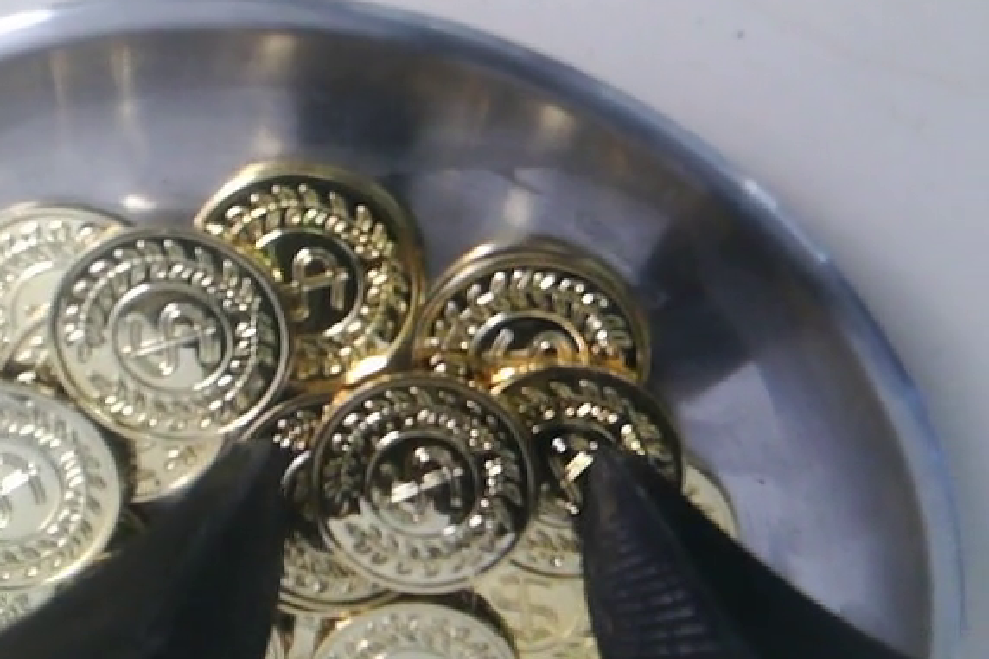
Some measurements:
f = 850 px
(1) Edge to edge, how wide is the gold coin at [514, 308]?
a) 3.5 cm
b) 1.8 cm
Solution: b) 1.8 cm
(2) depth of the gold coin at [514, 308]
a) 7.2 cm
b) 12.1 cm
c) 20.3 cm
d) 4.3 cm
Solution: b) 12.1 cm
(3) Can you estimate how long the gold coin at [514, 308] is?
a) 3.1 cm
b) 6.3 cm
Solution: a) 3.1 cm
